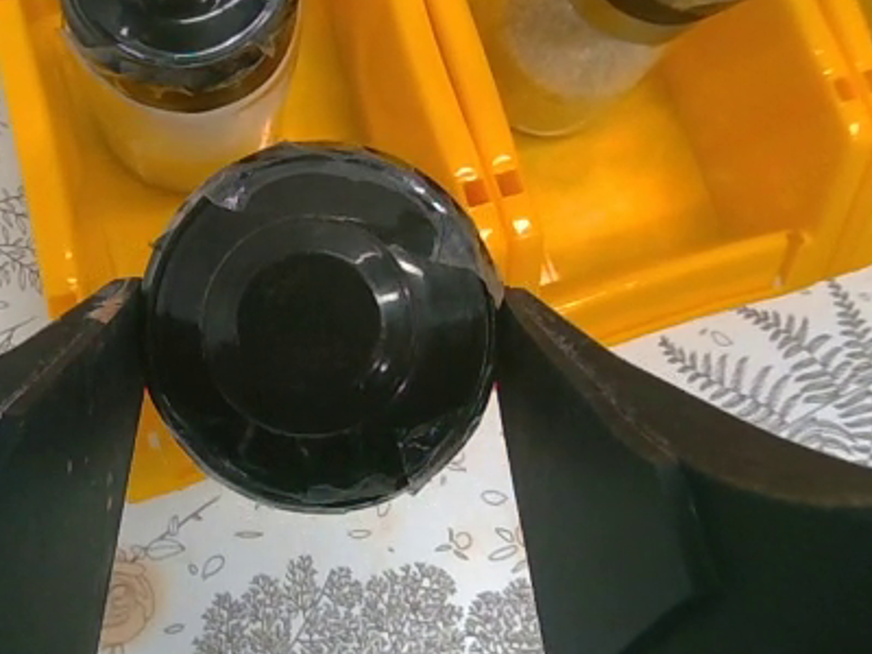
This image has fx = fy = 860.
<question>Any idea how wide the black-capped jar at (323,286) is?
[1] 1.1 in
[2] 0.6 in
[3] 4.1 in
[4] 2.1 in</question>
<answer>4</answer>
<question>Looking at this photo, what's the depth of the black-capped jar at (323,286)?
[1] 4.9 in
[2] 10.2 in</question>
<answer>1</answer>
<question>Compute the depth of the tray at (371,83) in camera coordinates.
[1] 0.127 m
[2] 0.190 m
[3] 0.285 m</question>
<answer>3</answer>
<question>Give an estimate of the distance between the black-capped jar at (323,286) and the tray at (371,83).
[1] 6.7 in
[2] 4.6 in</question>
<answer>1</answer>
